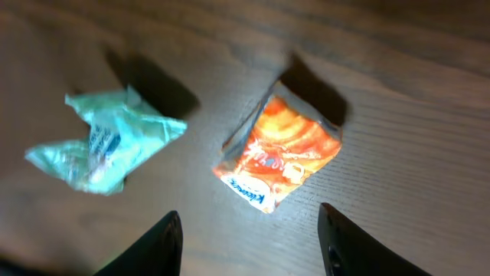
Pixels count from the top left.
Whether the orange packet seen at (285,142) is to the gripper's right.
yes

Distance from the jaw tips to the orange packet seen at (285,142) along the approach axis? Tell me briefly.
The approach-axis offset between the TCP and the orange packet seen at (285,142) is 5.5 cm.

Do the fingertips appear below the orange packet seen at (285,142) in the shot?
Yes.

